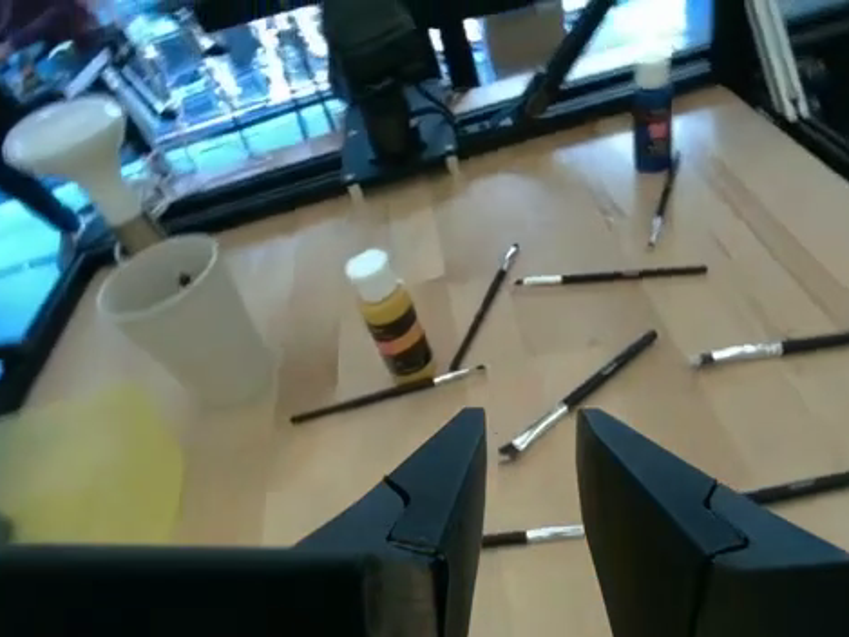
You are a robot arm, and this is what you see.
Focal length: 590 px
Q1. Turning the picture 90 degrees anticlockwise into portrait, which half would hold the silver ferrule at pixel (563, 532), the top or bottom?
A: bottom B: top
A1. B

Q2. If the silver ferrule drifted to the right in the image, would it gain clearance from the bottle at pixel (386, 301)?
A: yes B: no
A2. A

